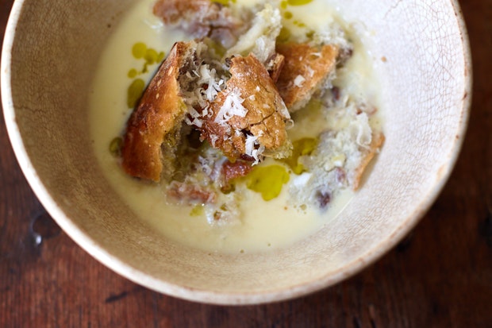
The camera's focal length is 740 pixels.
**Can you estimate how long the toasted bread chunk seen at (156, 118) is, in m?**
It comes to about 0.056 metres.

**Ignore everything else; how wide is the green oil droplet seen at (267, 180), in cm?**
Around 1.8 centimetres across.

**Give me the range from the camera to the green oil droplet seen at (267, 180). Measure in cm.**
Roughly 30.9 centimetres.

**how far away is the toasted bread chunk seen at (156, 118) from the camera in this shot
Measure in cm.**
I'd estimate 29.3 centimetres.

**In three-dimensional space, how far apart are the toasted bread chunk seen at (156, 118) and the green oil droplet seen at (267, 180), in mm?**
About 53 millimetres apart.

